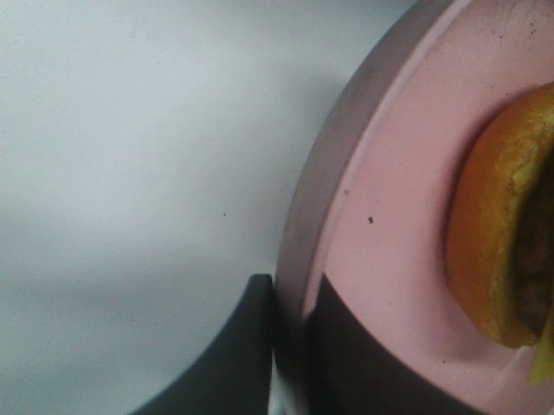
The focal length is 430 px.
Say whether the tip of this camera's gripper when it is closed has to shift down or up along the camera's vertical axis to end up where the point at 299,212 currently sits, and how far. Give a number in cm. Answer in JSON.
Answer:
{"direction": "up", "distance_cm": 2.7}

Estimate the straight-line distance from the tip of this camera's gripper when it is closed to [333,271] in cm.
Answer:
1.8

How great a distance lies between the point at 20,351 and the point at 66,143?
0.281ft

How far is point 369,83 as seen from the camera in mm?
88

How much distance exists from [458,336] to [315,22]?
17.2 cm

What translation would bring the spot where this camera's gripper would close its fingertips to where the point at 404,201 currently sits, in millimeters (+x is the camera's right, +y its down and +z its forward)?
(39, -28, 14)

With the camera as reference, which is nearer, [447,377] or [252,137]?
[447,377]

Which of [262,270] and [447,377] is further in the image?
[262,270]

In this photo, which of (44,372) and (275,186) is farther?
(275,186)

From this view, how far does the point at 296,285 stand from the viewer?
9.1 cm

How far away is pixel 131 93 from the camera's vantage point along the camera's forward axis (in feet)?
0.598

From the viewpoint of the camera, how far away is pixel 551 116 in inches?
5.30

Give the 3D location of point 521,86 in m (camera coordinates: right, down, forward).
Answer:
(0.079, -0.034, 0.141)

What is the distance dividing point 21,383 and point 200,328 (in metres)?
0.083

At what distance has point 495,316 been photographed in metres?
0.139

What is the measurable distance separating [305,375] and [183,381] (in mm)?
20

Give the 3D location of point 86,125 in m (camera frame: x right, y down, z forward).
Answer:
(-0.076, -0.026, 0.173)

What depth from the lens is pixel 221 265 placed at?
9.06 inches

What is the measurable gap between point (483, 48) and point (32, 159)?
0.518ft

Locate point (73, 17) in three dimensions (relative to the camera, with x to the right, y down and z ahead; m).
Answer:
(-0.076, -0.065, 0.163)

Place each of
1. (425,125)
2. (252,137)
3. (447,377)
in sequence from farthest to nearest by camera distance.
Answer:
(252,137), (447,377), (425,125)

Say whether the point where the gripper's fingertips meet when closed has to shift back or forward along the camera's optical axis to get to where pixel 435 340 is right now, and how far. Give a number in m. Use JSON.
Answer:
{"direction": "forward", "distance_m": 0.031}

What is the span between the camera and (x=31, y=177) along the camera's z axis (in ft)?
0.540

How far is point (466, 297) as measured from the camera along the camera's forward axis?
146 millimetres

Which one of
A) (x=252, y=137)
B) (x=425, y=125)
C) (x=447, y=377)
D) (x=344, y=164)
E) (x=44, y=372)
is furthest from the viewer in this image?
(x=252, y=137)

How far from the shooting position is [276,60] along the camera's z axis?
0.744ft
